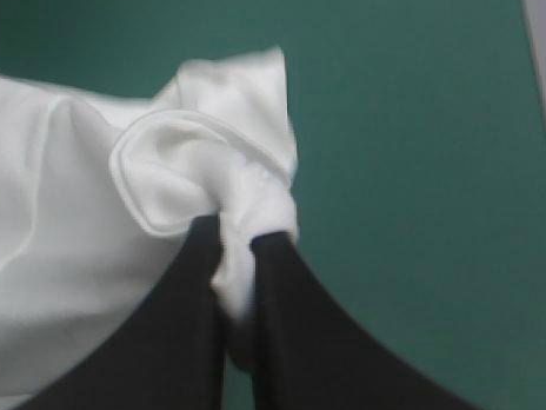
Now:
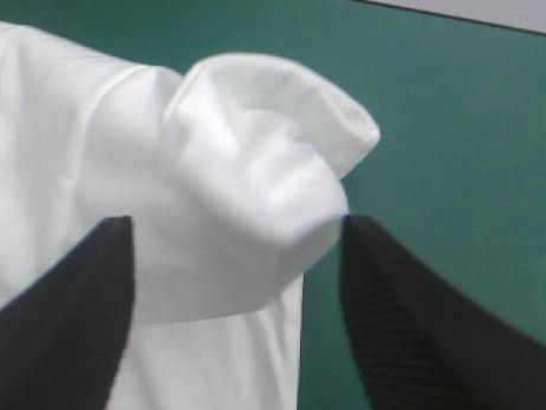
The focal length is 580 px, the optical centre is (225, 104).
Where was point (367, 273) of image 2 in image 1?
on the gripper
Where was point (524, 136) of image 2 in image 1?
[275, 0]
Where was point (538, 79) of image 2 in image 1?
out of view
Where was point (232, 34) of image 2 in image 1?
out of view
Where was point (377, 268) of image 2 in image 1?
on the gripper
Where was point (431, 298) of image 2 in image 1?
on the gripper
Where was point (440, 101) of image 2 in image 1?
out of view
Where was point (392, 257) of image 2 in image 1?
on the gripper
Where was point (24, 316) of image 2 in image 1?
on the gripper
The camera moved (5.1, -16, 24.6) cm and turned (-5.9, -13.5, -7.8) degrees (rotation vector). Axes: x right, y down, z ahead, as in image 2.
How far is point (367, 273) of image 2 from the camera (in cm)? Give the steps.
Match in image 1: it moves with the camera, so can't triangulate
Depth by eye ≈ 10.1 cm
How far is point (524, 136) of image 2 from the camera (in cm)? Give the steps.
Match in image 1: (275, 0)
Lens distortion: small
With the camera's turn undone = (275, 0) rotated by (5.9, 13.5, 7.8) degrees = (440, -52)
Parallax in y = -52 − 136 = -188 px
Pixels from centre = -52 − 104 = -156 px
Depth = (focal length × move down − pixels from centre × move ahead) ÷ parallax = (580 × (-16) − (-156) × 24.6) ÷ (-188) = (-9280 − (-3837.6)) ÷ (-188) = -5442.4 ÷ (-188) = 28.9 cm
